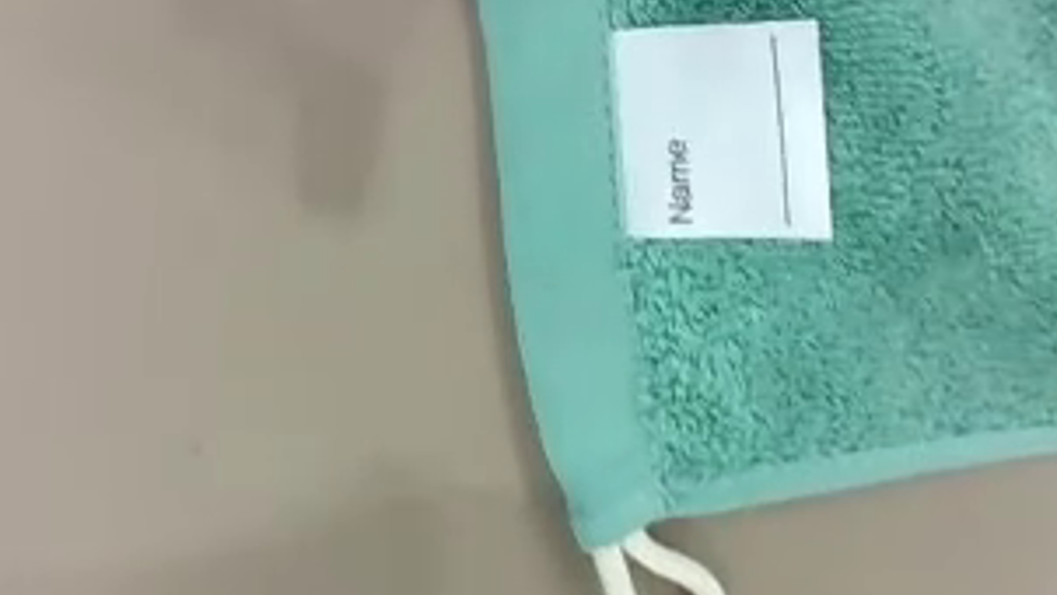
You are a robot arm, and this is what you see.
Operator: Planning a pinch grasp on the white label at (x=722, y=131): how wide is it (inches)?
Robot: I'd estimate 1.2in.
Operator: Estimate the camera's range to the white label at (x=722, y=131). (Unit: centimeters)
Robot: Its depth is about 18.8cm.
